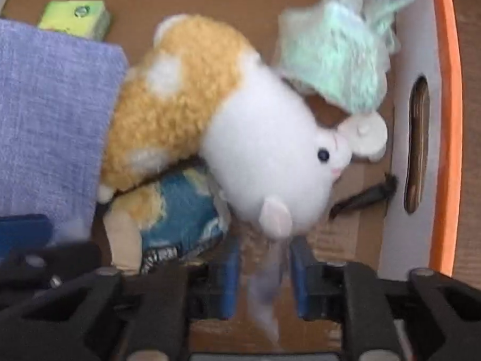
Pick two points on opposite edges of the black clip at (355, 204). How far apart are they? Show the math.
Physical size ≈ 4.1 cm
Edge pixels: (329, 220), (397, 181)
Size in the image = √((397 − 329)² + (220 − 181)²) = 78 px
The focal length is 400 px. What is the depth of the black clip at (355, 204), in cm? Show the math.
Distance from the camera = focal length × physical size / size in the image = 400 × 4.1 / 78 = 21.0 cm
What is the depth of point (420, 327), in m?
0.073
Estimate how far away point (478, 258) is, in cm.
19.4
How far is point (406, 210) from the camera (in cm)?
17.5
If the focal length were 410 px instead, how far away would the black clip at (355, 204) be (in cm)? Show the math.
Distance from the camera = focal length × physical size / size in the image = 410 × 4.1 / 78 = 21.6 cm
